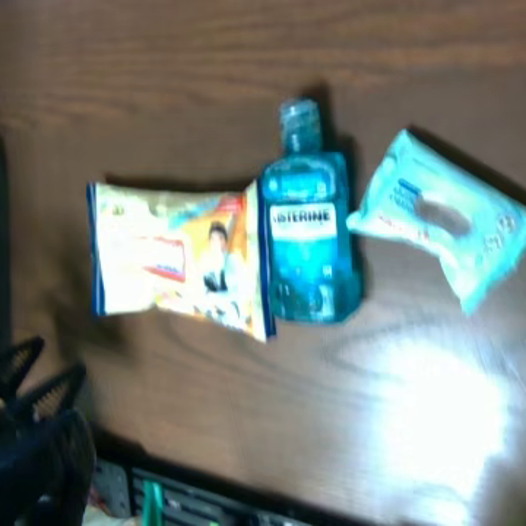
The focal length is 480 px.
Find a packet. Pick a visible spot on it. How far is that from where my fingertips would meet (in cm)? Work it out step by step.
Where the fingertips would meet: at (314, 434), depth ≈ 9.5 cm
Packet: at (431, 209), depth ≈ 32.9 cm
Ahead = object depth − fingertip depth = 32.9 − 9.5 = 23.4 cm
Right of the fingertips ≈ 8.1 cm
Down from the fingertips ≈ -7.0 cm
Straight-line distance = √(ahead² + right² + down²) = √(23.4² + 8.1² + (-7.0)²) = 25.7 cm
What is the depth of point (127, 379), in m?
0.541
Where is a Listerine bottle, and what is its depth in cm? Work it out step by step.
Location: (314, 287)
Opposite edges: (299, 99), (318, 322)
Apparent size = √((318 − 299)² + (322 − 99)²) = 224 px
True size ≈ 17.3 cm
Distance from the camera = focal length × true size ÷ apparent size = 480 × 17.3 ÷ 224 = 37.1 cm
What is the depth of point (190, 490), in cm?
49.7
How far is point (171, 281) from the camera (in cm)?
42.8
